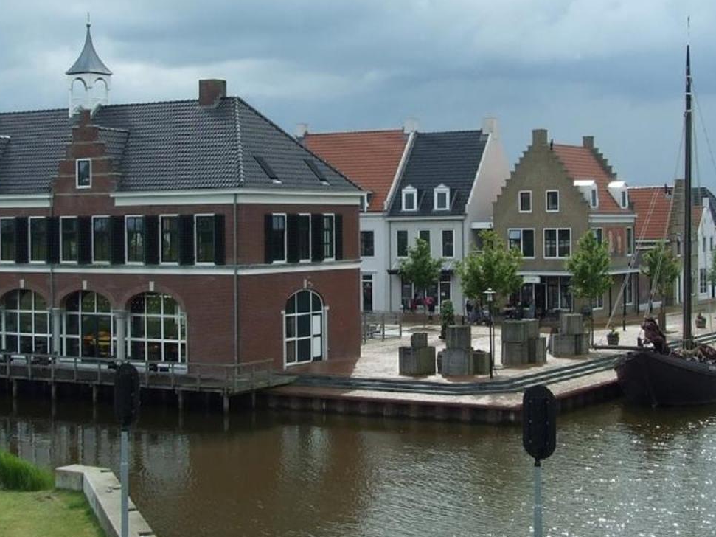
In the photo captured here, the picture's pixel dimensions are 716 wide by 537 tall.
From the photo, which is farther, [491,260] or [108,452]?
[491,260]

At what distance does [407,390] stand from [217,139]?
10798 millimetres

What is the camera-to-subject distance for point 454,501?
1005 inches

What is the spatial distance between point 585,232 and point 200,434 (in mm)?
27942

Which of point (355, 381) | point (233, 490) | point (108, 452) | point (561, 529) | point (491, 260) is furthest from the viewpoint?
point (491, 260)

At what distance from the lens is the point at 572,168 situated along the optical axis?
5961 centimetres

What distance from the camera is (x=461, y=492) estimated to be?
26407 mm

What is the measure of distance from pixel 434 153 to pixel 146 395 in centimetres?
2652

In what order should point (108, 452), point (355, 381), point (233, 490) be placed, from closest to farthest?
point (233, 490)
point (108, 452)
point (355, 381)

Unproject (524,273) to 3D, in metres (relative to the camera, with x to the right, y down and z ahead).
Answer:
(8.02, 0.23, 58.96)

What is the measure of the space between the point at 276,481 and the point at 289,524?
4146mm

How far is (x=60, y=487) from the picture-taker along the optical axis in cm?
2189

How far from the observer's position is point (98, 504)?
65.1 feet

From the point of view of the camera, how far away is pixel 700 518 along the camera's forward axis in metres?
23.7

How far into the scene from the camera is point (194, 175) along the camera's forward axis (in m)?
40.6

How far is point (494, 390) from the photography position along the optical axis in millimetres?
37419

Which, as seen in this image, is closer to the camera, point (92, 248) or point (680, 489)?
point (680, 489)

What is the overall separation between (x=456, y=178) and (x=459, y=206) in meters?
1.69

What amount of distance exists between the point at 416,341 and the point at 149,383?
8578mm

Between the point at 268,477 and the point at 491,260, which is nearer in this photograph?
the point at 268,477

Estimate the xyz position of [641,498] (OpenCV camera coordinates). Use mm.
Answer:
(5897, 4777, 25587)

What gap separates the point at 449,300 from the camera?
187 ft

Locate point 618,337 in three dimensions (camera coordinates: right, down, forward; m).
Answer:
(10.09, 2.67, 47.49)
